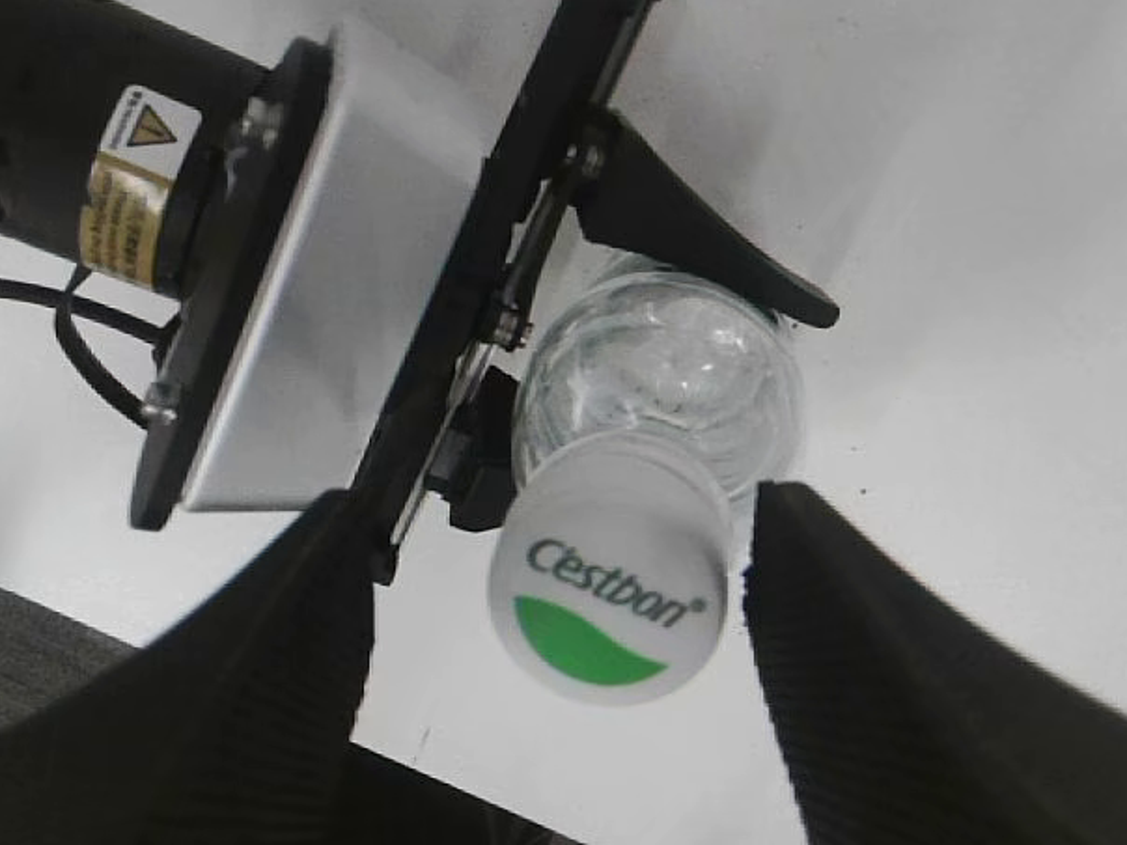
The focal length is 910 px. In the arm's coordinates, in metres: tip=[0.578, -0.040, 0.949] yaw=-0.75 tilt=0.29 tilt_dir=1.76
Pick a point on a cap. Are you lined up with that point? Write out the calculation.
Cap: at (609, 594)
Going straight down, the gripper lands at: (563, 555)
Gap right in the image: about 0.006 m
Gap up in the image: about -0.004 m
Image right, in the arm's axes = (cos(yaw), sin(yaw)) = (cos(-0.75), sin(-0.75)) = (0.732, -0.682)
Image up, in the arm's axes = (-sin(yaw), cos(yaw)) = (0.682, 0.732)
Move = gap right * image right + gap up * image up = 0.006 * (0.732, -0.682) + (-0.004) * (0.682, 0.732) = (0.002, -0.007) m
Target = tip + move = (0.578, -0.040) + (0.002, -0.007) = (0.580, -0.047) m
Distance to move = sqrt(0.002^2 + (-0.007)^2) = 0.007 m
Lined up (within 0.02 m)? 0.007 < 0.02, so yes
